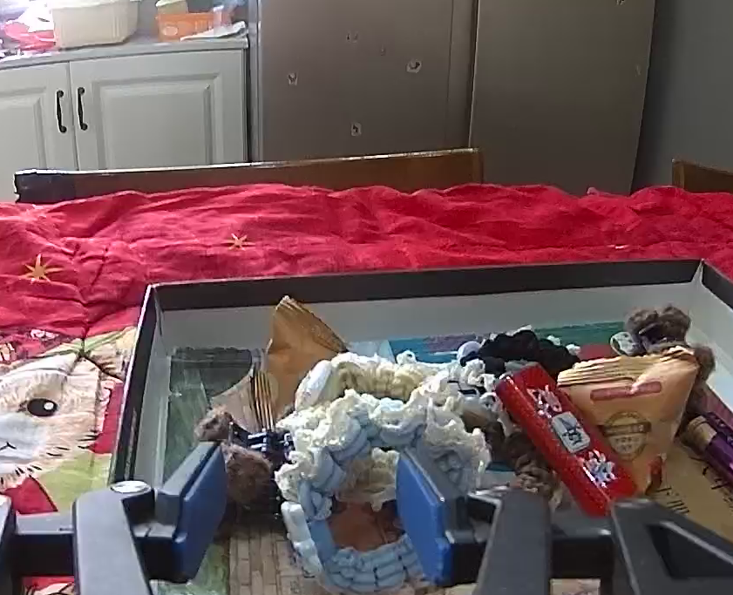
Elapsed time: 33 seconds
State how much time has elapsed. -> 33 seconds have elapsed.
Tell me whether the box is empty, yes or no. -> No, it isn't empty.
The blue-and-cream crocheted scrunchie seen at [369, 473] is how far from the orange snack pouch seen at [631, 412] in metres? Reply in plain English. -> The distance is about 0.109 m.
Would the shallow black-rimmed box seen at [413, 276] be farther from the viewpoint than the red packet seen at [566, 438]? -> Yes.
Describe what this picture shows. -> A gripper with blue pads is positioned over a shallow box of hair ties and small wrapped items on a table covered with a festive red cloth.
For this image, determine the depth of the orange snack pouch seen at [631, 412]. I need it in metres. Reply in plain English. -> 0.234 m or so.
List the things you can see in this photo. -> I can see scrunchies, snack packets and a red patterned case in a shallow box, with a red cloth, chairs and cabinets around it.
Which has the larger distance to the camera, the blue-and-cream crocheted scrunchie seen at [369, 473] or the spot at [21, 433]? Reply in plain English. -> The spot at [21, 433], by depth.
